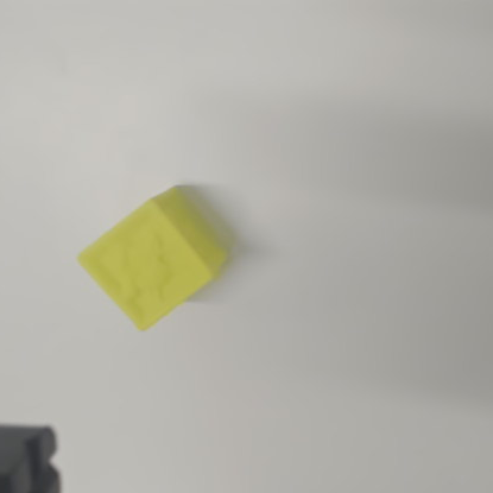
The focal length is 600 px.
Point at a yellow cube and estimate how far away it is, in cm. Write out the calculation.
Pixel: (162, 252)
Opposite edges: (108, 294), (205, 221)
Apparent size = √((205 - 108)² + (294 - 221)²) = 121 px
True size ≈ 7.1 cm
Depth = focal length × true size / apparent size = 600 × 7.1 / 121 = 35.2 cm
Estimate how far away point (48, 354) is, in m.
0.40
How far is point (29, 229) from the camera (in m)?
0.38
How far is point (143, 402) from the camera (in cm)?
41.0
